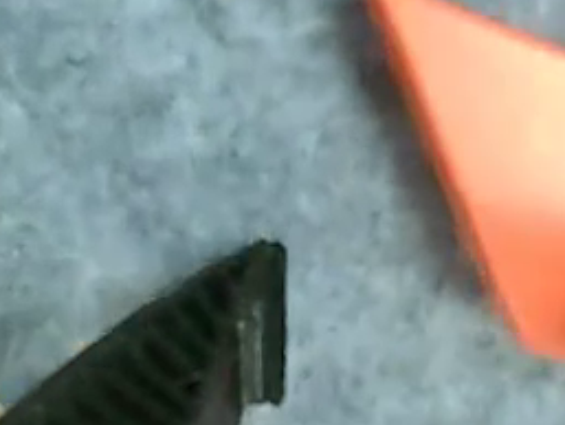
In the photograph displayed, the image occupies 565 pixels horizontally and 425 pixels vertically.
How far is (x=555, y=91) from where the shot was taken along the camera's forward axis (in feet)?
0.355

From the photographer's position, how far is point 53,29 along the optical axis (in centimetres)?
11.0

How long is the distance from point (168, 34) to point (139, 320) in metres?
0.031

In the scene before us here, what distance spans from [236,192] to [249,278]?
0.037 feet

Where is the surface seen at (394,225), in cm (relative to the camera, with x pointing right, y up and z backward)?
(1.4, -0.2, -12.3)

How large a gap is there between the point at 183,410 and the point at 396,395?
41mm

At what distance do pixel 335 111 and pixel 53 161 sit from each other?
0.033 metres

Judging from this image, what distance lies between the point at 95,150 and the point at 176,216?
0.012 metres

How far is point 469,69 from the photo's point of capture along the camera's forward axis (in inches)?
4.18

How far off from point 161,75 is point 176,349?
0.100 feet

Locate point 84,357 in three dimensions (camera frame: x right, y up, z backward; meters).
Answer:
(-0.019, -0.014, -0.102)

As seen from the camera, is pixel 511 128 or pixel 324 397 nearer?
pixel 511 128

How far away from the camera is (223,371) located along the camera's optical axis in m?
0.105

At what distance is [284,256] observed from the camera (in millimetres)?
121

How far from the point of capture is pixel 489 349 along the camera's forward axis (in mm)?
130

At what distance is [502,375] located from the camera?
0.132m

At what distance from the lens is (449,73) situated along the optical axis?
0.349 feet

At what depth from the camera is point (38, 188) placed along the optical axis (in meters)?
0.116

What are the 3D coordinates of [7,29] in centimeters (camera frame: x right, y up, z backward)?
(-3.0, 2.0, -10.9)
